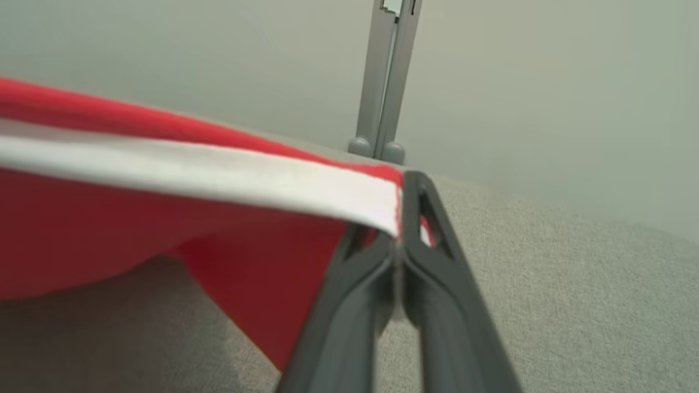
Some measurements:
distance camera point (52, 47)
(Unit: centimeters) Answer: 89.5 centimeters from the camera.
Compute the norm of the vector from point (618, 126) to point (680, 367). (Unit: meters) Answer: Around 0.497 meters, point to point.
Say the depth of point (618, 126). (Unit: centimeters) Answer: The depth is 70.3 centimeters.
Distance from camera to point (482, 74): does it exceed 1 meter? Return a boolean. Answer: False
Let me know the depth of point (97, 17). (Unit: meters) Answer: 0.841 meters or so.
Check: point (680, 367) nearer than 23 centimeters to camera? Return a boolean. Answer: False
